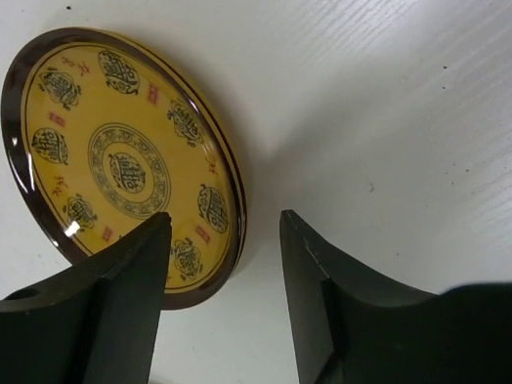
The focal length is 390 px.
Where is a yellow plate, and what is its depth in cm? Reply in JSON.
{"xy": [113, 142], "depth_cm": 20.0}
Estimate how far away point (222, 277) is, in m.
0.19
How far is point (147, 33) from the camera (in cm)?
17.3
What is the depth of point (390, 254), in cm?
16.1
